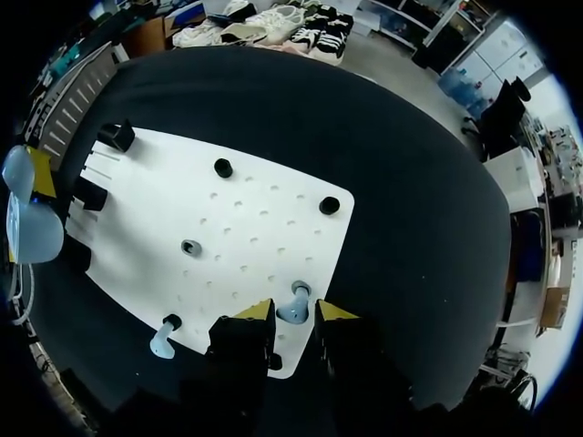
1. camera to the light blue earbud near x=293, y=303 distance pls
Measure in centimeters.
9.5 centimeters
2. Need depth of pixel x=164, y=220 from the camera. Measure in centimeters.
12.1 centimeters
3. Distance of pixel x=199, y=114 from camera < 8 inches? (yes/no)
yes
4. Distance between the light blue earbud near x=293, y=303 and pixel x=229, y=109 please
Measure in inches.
6.7 inches
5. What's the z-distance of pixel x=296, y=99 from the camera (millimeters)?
158 millimeters
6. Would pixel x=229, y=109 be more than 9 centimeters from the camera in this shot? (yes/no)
yes
